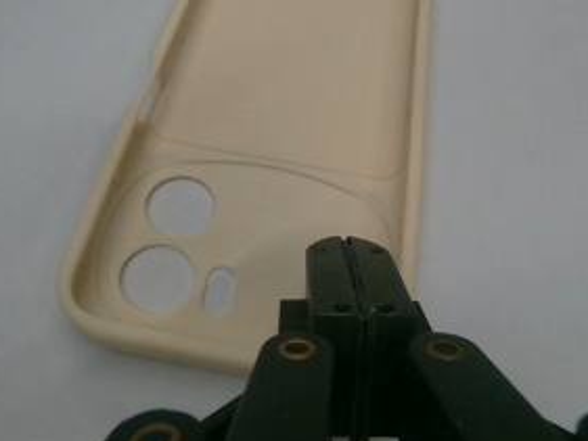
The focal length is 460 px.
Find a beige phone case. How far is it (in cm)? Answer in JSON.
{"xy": [273, 120], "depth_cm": 13.6}
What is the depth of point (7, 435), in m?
0.096
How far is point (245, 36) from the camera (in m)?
0.150
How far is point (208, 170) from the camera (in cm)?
12.8
